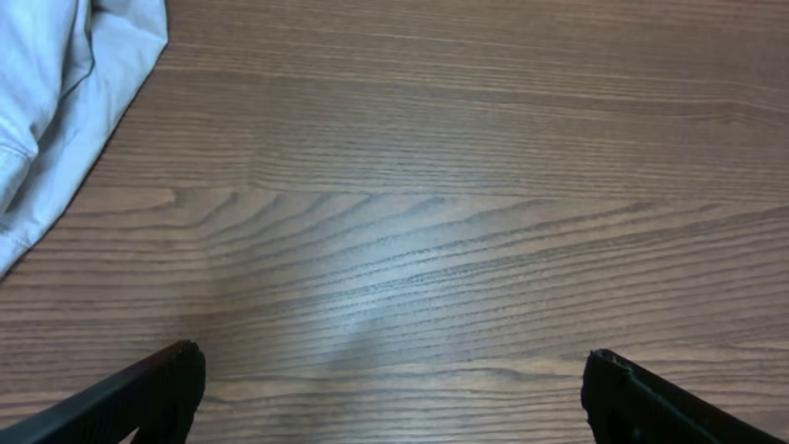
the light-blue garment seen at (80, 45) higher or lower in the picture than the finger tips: higher
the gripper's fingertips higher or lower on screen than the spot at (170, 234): lower
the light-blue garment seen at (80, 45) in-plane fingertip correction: left by 0.197 m / up by 0.063 m
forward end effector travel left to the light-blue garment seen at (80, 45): 0.200 m
